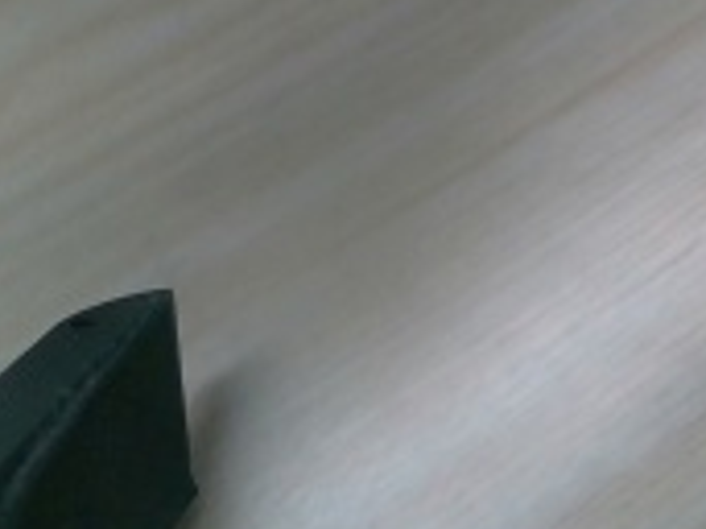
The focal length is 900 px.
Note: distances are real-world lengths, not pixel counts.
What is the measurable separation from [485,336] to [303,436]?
0.088ft

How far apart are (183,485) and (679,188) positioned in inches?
3.12

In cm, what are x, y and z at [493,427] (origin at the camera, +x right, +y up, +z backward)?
(1.8, -2.1, -11.2)

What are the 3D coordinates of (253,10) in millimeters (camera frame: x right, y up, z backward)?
(-15, 40, -146)

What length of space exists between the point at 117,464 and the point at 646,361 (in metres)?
0.07

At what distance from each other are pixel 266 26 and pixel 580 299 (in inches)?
2.59

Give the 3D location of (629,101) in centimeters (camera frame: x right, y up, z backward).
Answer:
(4.2, 2.5, -13.4)

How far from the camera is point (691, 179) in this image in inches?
5.00

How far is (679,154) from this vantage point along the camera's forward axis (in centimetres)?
12.9

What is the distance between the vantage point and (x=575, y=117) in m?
0.13

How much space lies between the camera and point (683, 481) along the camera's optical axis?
0.353ft

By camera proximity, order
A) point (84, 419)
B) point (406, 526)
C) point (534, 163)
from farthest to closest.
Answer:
point (534, 163) > point (406, 526) > point (84, 419)

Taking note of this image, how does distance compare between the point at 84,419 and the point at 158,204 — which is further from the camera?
the point at 158,204

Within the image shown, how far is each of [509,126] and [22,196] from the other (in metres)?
0.07

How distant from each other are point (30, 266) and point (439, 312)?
0.06 metres

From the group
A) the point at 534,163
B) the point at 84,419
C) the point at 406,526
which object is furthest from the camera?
the point at 534,163

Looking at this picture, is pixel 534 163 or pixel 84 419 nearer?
pixel 84 419

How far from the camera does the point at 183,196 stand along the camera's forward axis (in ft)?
0.43

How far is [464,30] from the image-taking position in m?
0.14

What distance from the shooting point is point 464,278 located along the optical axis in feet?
0.40

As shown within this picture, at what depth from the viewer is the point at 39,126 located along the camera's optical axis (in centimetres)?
13.8

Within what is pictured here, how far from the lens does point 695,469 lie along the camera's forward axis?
10.8 centimetres

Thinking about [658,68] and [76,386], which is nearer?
[76,386]
